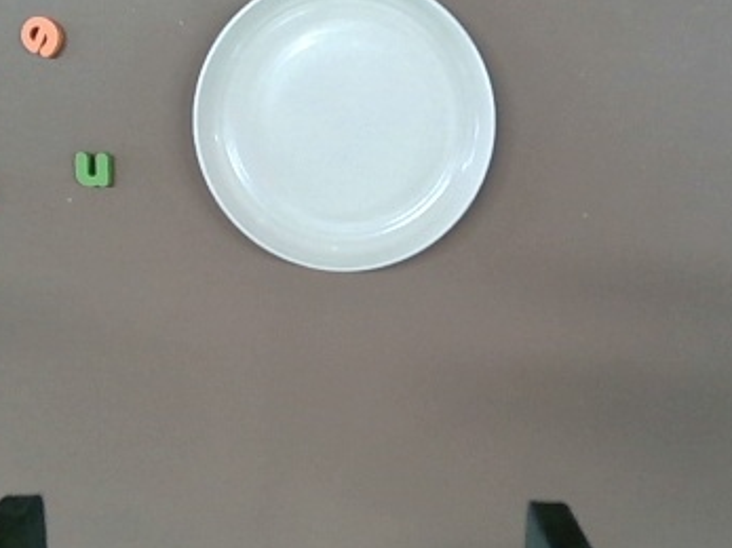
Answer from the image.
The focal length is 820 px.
Q: I want to know the distance between the gripper fingertips and the plate at x=344, y=112. A rough figure will do.
A: 414 mm
